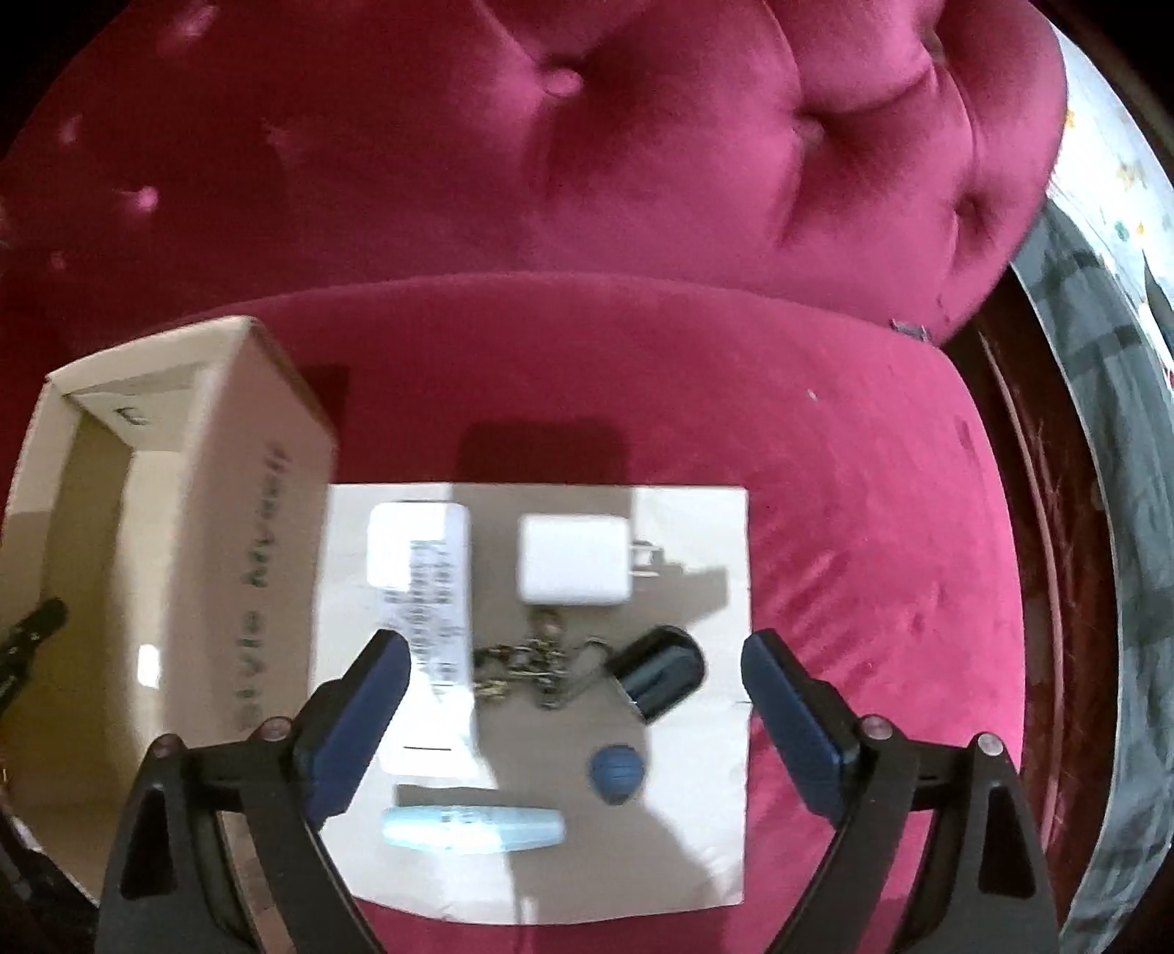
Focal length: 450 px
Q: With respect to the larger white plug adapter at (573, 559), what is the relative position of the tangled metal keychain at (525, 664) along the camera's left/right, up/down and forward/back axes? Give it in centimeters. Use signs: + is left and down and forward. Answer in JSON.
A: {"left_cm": 2.3, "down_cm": 5.1, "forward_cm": 0.4}
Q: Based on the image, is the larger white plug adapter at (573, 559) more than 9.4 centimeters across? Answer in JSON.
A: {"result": false}
